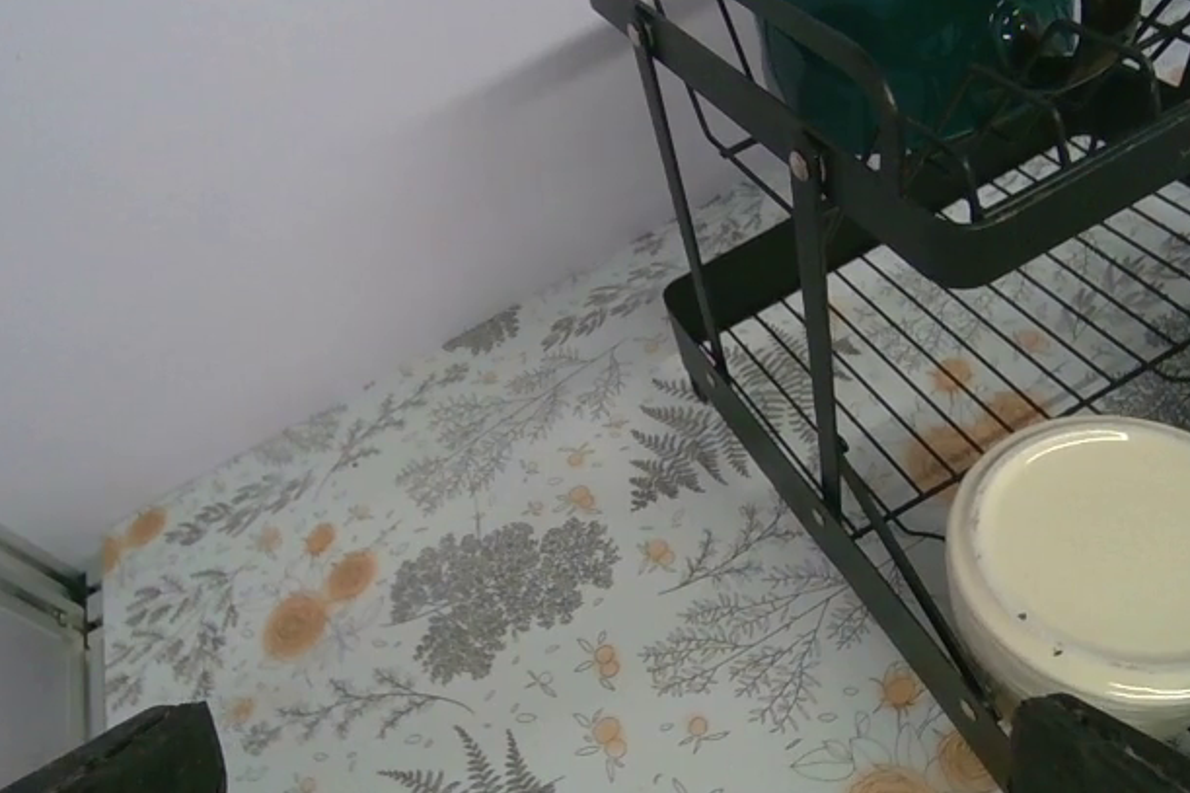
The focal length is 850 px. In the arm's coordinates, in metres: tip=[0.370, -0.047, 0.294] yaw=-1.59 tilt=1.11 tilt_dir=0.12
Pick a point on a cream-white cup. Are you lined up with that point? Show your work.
Cream-white cup: at (1126, 562)
Going straight down, the gripper lands: below the image
Gap right in the image: about 0.118 m
Gap up in the image: about 0.098 m
Image right, in the arm's axes = (cos(yaw), sin(yaw)) = (cos(-1.59), sin(-1.59)) = (-0.019, -1.000)
Image up, in the arm's axes = (-sin(yaw), cos(yaw)) = (1.000, -0.019)
Move = gap right * image right + gap up * image up = 0.118 * (-0.019, -1.000) + 0.098 * (1.000, -0.019) = (0.096, -0.120) m
Target = tip + move = (0.370, -0.047) + (0.096, -0.120) = (0.466, -0.167) m
Distance to move = sqrt(0.096^2 + (-0.120)^2) = 0.154 m
Lined up (within 0.02 m)? 0.154 >= 0.02, so no
